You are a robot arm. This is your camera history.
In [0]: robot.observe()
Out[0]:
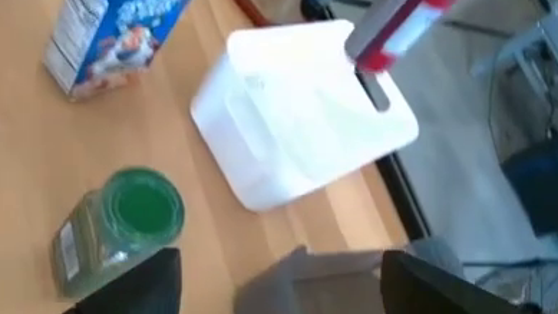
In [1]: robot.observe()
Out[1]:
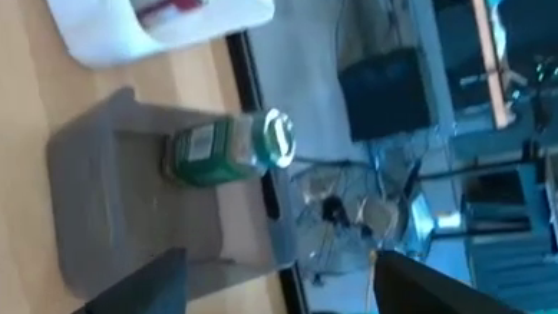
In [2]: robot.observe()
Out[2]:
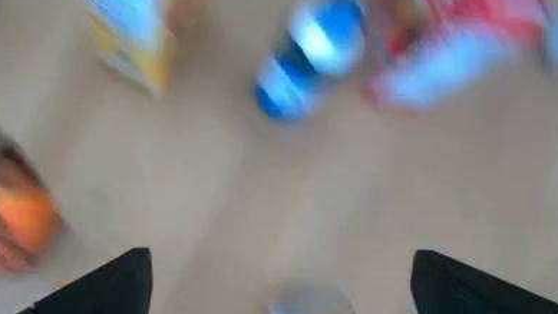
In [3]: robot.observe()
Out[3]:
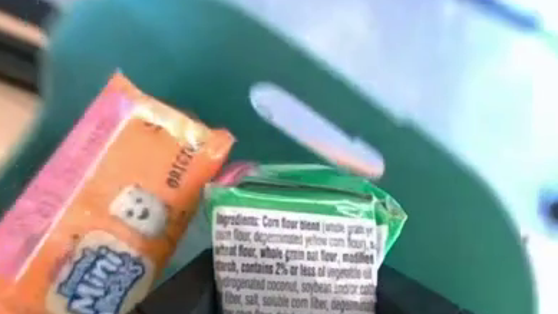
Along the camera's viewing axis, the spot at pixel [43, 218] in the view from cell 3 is 107 mm out.
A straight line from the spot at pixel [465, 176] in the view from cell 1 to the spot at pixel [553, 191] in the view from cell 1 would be 599 mm long.
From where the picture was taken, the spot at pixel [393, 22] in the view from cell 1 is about 3254 mm away.
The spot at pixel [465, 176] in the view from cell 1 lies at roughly 3508 mm from the camera.
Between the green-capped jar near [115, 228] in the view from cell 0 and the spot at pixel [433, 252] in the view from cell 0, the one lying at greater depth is the spot at pixel [433, 252] in the view from cell 0.
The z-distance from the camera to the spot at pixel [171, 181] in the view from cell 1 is 408 mm.
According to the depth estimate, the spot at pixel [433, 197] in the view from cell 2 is 334 mm from the camera.
